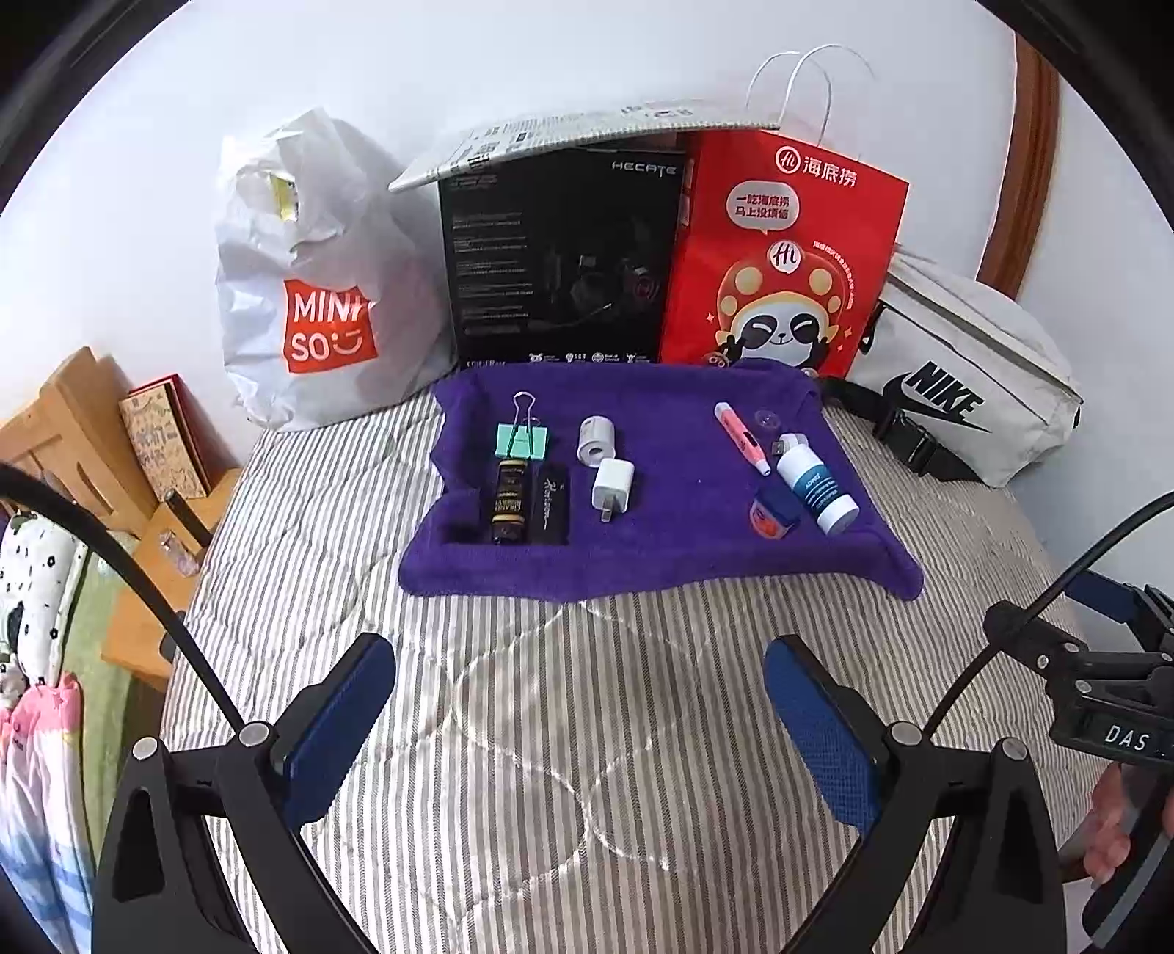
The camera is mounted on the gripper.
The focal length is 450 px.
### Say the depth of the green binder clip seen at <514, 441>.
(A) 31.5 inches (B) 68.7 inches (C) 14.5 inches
C

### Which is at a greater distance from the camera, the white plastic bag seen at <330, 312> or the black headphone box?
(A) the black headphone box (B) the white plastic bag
A

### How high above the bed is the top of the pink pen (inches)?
0.8 inches

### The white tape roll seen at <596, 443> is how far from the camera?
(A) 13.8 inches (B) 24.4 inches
A

